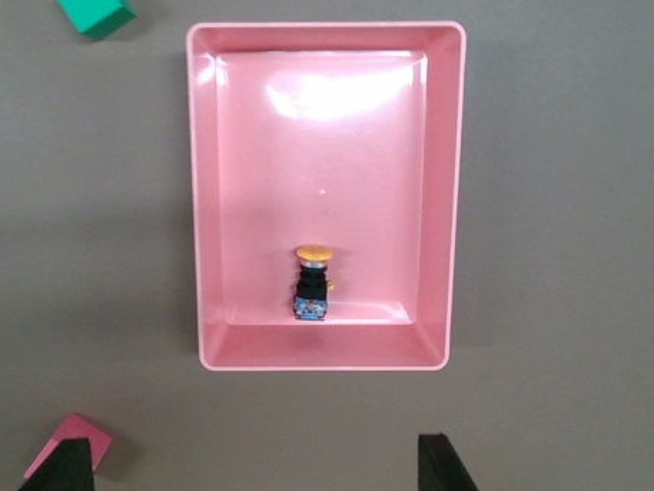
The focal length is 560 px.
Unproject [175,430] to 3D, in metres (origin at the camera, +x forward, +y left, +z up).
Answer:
(0.657, 0.183, -0.222)

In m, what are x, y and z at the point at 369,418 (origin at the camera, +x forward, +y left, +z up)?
(0.664, -0.050, -0.206)

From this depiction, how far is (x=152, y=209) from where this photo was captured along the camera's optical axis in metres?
0.597

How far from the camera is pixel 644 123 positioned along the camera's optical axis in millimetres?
601

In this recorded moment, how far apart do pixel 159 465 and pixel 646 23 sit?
73.1cm

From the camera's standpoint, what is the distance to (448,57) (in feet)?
1.678

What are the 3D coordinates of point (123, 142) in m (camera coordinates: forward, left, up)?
(0.580, 0.218, 0.111)

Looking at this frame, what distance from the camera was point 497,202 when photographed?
61.3cm

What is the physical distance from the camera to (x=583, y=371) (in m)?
0.662

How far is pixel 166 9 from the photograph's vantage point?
0.553m

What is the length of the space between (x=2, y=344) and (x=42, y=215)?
16.5 cm

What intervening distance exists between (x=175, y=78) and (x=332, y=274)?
27.0cm

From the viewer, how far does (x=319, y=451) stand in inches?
26.43

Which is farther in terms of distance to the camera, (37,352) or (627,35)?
(37,352)

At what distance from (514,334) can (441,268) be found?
16.6 cm

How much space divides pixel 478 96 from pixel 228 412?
0.455 m

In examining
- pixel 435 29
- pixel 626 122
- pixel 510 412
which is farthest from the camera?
pixel 510 412

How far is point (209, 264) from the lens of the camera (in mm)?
563

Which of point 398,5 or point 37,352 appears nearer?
point 398,5

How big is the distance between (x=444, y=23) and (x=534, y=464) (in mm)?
524

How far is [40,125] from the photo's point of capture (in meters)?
0.571

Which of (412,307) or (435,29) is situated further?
(412,307)

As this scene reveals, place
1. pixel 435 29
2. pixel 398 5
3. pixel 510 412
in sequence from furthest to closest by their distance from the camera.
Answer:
pixel 510 412 → pixel 398 5 → pixel 435 29
